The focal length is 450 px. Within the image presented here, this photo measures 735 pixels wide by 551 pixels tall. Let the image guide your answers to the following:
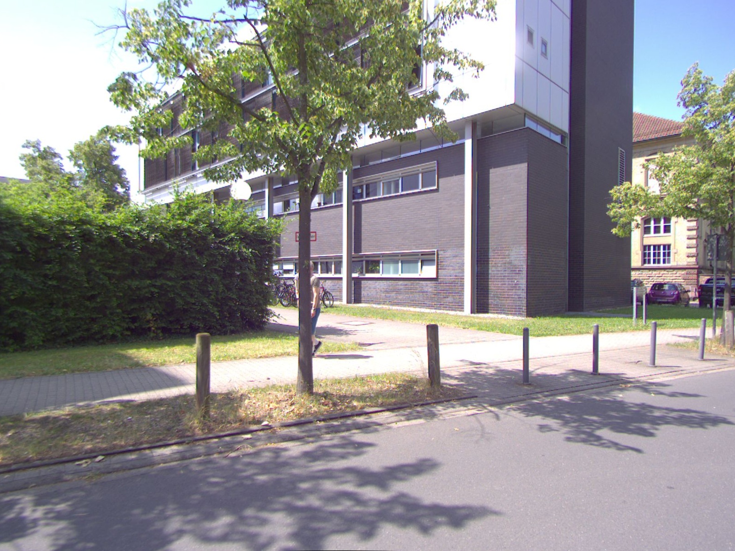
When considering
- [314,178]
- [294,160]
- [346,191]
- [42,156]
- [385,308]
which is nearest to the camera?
[294,160]

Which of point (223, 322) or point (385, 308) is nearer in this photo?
point (223, 322)

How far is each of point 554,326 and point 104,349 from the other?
11292 millimetres

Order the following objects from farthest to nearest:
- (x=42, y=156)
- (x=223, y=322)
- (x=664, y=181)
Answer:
(x=42, y=156), (x=664, y=181), (x=223, y=322)

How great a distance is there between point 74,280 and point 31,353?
1.92 metres

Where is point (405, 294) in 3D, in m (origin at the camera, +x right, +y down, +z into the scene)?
(1.77, 0.84, 21.46)

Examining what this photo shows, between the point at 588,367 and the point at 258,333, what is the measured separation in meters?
6.80

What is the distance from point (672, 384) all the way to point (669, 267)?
37.2 m

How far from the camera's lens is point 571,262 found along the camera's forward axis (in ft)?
73.2

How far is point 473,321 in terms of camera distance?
46.2ft

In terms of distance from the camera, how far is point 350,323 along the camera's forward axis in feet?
43.4

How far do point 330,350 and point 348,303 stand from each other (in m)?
11.6

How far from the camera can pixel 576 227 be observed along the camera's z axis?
22.2 meters

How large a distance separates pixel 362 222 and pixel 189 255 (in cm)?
1377

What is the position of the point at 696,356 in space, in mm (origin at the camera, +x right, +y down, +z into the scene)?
(6412, 1524, 9196)

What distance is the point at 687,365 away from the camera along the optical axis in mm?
8464

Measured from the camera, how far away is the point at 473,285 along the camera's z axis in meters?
18.9

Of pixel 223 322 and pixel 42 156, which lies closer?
pixel 223 322

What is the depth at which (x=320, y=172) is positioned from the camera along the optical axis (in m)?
6.68

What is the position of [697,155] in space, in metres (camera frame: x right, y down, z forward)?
(7.76, -2.72, 11.12)

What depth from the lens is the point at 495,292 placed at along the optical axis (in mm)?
18345

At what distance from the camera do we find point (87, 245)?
8.86 meters

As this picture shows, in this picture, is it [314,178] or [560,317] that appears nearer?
[314,178]
